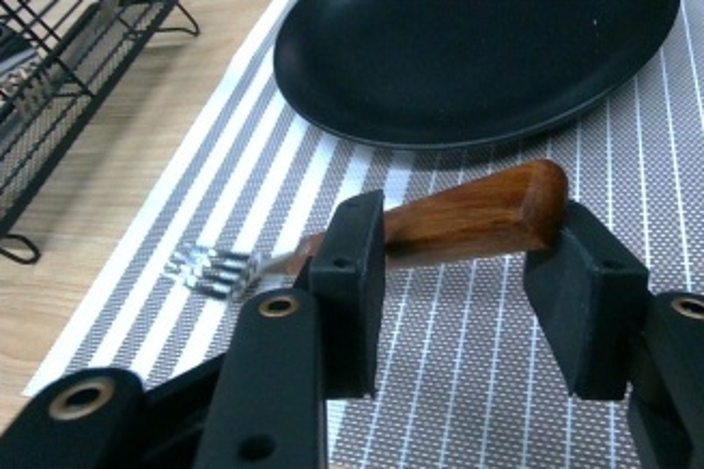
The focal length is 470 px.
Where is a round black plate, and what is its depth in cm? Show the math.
Position in the image: (451, 50)
Edge pixels: (276, 50), (655, 50)
Size in pixels = 655 - 276 = 379 px
Real size ≈ 19.5 cm
Distance from the camera = focal length * real size / size in pixels = 470 * 19.5 / 379 = 24.2 cm
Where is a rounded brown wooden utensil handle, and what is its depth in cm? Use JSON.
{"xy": [485, 233], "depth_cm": 9.3}
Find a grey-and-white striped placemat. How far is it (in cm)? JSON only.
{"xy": [668, 158], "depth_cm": 19.5}
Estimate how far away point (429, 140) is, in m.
0.20
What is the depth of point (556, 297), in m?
0.09
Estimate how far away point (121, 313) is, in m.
0.22
